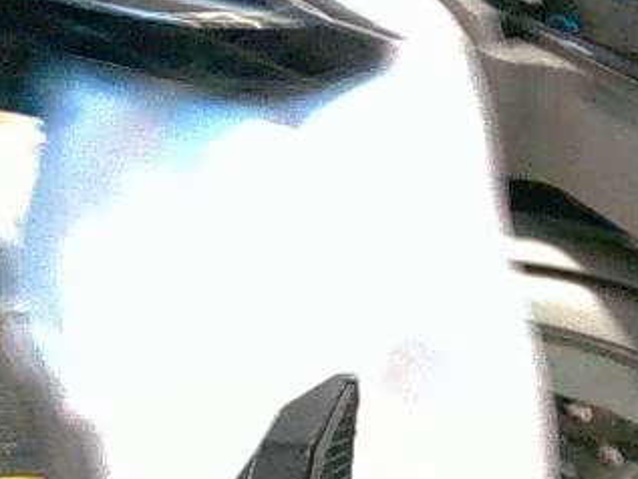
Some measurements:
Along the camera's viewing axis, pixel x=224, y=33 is 13.6 cm out.
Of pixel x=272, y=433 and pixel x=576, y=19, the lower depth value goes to pixel x=272, y=433.
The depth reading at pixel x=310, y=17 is 13.6 cm.
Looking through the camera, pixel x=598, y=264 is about 43.4 cm away.
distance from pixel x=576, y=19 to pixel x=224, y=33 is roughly 32.1 cm
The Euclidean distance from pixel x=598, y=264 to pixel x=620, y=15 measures 13.2 cm.
